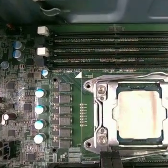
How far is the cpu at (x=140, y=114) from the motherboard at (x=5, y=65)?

approx 5.4 in

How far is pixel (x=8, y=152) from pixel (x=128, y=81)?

approx 5.0 in

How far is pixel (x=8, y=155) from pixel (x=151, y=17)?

approx 7.2 in

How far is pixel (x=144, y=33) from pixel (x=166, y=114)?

approx 3.2 in

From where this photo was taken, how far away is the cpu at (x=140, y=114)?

Close to 6.6 in.

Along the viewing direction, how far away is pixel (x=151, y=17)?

7.0 in, roughly.

